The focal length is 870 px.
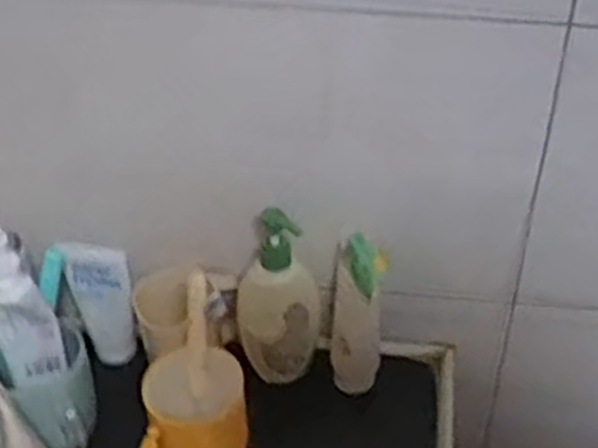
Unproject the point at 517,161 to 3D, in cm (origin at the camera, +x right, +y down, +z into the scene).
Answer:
(18.9, -5.4, 73.3)

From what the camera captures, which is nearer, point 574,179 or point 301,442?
point 574,179

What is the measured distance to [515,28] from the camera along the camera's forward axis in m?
0.619

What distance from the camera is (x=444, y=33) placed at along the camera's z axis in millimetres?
638

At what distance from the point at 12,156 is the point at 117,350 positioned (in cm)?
21.0

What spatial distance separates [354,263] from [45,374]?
0.278 meters

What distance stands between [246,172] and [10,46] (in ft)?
0.721

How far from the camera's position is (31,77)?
74.9cm

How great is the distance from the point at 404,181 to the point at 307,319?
0.154 meters

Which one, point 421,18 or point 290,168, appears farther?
point 290,168

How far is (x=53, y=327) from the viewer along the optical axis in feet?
2.422

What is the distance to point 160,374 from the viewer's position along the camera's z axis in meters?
0.741

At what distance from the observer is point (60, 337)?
2.457ft

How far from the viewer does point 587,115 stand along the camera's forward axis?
0.681m

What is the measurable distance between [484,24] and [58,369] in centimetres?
45.8

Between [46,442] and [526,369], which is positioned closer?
[46,442]

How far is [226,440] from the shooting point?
73.0cm

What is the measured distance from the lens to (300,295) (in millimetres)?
787

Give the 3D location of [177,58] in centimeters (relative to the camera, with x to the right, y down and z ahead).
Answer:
(-9.8, -13.4, 71.0)

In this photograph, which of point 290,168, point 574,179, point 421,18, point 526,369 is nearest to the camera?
point 421,18

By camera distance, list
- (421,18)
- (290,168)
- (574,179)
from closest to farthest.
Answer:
(421,18), (574,179), (290,168)

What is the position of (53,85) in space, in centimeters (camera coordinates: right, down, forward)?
(-20.8, -11.8, 75.2)

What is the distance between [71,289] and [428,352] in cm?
34.9
